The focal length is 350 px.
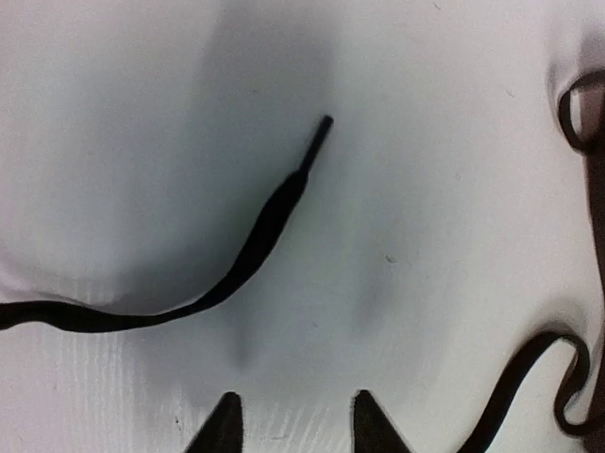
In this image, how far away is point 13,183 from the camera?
0.084 m

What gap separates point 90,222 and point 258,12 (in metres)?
0.081

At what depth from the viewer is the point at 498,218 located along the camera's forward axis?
0.110m

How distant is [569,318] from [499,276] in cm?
5.6

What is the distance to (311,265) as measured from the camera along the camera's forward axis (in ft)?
0.333

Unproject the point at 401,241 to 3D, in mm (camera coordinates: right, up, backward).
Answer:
(31, -5, -105)

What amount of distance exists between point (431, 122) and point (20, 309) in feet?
0.497

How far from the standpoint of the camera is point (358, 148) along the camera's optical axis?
0.100 metres

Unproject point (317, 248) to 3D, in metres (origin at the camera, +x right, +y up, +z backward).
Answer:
(0.004, -0.006, -0.101)

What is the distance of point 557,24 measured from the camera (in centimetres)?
10.8

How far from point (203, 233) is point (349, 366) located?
63 mm

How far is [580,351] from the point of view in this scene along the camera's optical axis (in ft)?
0.399

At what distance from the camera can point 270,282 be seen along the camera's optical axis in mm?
100

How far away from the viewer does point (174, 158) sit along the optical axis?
9.2 centimetres

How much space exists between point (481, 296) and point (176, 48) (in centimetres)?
13.1

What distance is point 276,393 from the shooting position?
104 mm

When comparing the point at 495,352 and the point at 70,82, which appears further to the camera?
the point at 495,352

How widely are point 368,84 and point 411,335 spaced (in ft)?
0.271

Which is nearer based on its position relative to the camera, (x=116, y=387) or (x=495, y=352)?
(x=116, y=387)

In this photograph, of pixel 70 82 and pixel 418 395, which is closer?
pixel 70 82

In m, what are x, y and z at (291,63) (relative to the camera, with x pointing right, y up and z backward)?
(-0.003, 0.048, -0.094)
